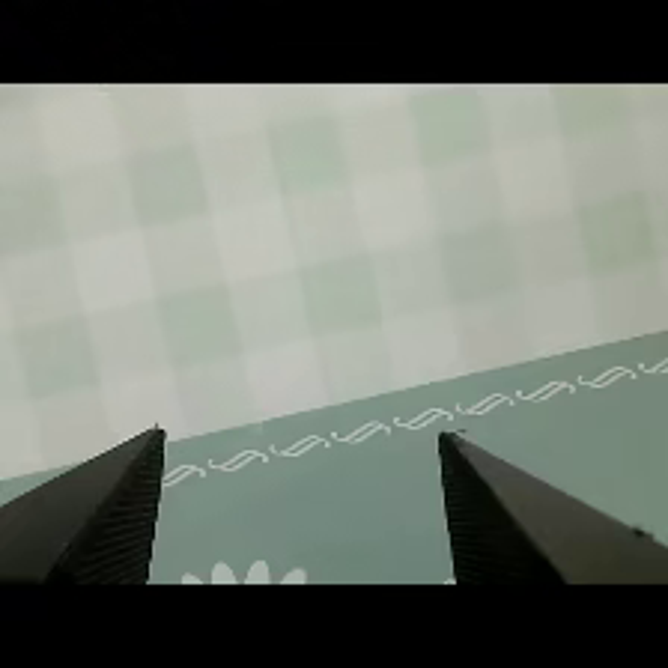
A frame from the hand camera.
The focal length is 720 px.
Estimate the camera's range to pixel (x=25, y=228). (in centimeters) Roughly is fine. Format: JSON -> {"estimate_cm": 38}
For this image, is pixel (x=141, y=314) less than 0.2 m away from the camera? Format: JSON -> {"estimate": false}
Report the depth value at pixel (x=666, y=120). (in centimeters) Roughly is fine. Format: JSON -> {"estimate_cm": 39}
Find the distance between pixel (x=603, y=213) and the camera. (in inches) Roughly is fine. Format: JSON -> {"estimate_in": 15}
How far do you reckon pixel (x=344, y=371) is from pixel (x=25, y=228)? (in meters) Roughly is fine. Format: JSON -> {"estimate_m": 0.19}
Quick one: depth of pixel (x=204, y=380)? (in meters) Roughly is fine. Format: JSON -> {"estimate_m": 0.38}
